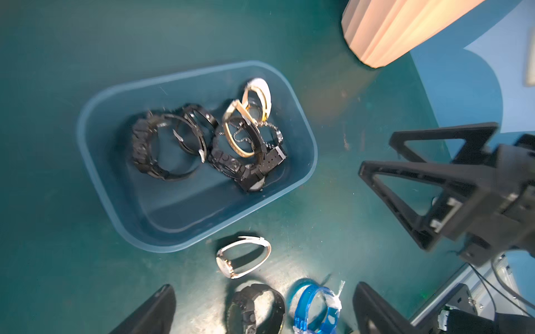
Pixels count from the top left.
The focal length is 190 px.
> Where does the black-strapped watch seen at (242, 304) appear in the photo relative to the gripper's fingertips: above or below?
below
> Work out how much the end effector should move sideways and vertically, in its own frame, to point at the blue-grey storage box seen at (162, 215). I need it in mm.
125 mm left / 55 mm down
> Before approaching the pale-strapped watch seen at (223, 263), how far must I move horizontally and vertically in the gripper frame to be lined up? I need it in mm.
50 mm left / 107 mm down
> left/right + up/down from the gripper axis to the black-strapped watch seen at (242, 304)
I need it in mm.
25 mm left / 129 mm down
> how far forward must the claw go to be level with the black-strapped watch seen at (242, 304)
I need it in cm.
6.5 cm
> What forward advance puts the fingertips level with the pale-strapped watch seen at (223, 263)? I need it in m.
0.099 m
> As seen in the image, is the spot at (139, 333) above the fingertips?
no
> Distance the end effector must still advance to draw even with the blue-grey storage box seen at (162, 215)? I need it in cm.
12.3 cm
